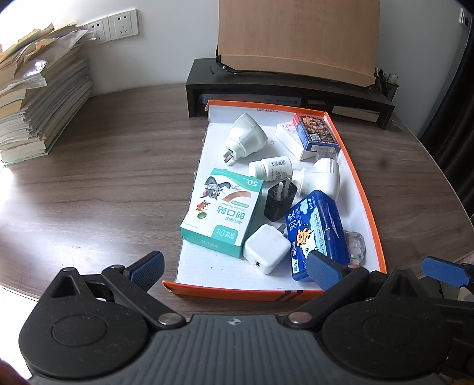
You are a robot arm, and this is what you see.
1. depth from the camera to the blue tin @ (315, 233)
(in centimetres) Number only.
21.4
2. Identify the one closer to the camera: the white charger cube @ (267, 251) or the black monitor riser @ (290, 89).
white charger cube
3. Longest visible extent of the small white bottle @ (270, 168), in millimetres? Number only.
62
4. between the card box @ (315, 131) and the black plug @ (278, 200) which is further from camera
card box
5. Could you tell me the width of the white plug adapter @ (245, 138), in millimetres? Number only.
52
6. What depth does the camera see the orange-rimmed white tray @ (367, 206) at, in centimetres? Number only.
24.5
